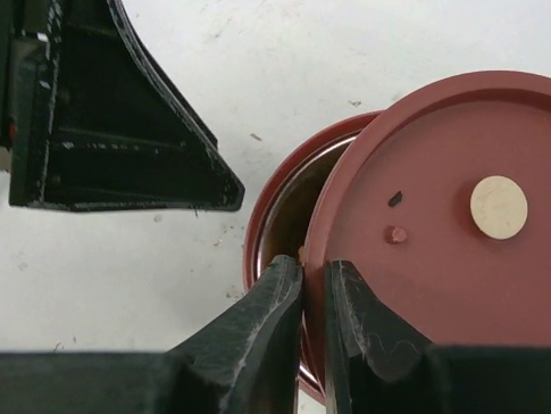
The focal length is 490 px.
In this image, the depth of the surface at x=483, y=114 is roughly 16.3 centimetres.
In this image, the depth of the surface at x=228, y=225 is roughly 41.9 centimetres.
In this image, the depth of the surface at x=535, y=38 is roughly 41.4 centimetres.
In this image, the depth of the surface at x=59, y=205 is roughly 17.7 centimetres.
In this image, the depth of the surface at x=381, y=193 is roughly 15.7 centimetres.
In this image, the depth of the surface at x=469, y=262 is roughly 15.7 centimetres.
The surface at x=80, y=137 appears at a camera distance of 17.9 centimetres.
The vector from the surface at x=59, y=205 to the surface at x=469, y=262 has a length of 14.0 centimetres.
